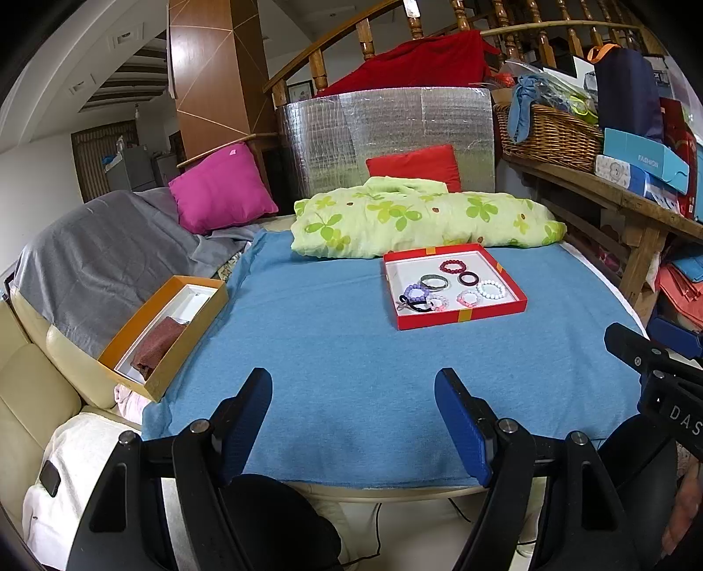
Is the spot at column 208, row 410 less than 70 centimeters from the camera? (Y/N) Y
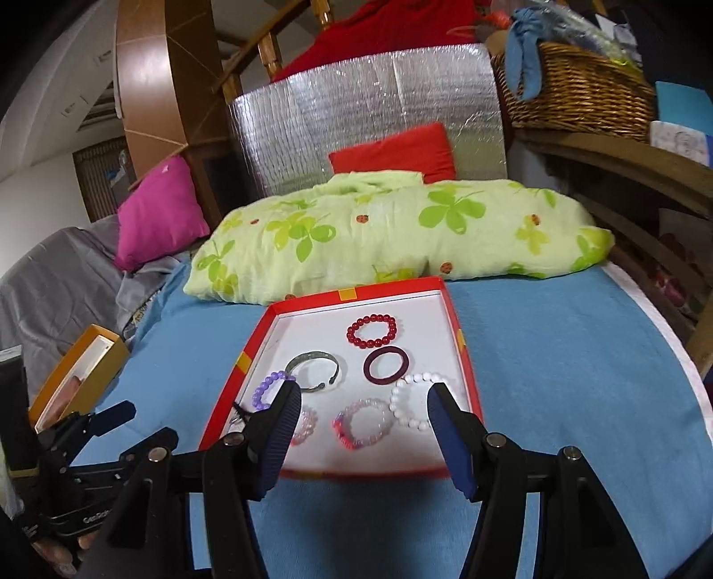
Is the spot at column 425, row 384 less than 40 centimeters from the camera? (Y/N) Y
